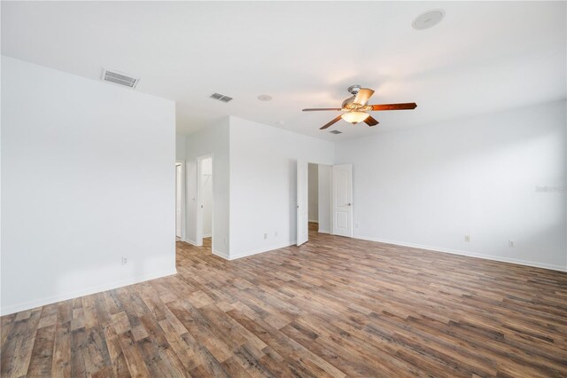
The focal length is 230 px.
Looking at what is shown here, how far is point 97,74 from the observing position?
9.50 ft

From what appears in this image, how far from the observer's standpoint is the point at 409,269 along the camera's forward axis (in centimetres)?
391

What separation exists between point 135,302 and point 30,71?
2970 millimetres

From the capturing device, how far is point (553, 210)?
3.90 metres

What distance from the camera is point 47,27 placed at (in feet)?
6.81

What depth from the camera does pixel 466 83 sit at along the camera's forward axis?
3205mm

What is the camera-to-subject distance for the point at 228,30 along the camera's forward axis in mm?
2121

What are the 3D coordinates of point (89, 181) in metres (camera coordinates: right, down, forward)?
(-2.54, -0.10, 2.98)

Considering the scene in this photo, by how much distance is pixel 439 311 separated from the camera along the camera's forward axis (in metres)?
2.55

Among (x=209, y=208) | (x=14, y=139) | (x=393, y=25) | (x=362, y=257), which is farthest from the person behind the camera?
(x=209, y=208)

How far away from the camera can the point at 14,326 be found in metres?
2.25

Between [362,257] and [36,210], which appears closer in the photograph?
[36,210]

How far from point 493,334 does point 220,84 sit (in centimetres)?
414

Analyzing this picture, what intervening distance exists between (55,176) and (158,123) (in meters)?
1.44

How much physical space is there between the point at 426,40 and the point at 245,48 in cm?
180

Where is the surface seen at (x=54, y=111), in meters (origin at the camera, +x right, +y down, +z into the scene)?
(-2.80, -0.95, 2.78)

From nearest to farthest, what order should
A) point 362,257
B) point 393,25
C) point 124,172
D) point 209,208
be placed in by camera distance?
point 393,25 → point 124,172 → point 362,257 → point 209,208

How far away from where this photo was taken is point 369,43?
229cm

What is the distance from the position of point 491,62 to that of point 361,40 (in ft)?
5.63

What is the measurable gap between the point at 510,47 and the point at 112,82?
476 centimetres

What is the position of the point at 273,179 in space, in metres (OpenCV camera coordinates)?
(-0.24, -0.21, 5.25)

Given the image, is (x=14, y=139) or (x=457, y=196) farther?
(x=457, y=196)

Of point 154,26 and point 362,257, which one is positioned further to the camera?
point 362,257
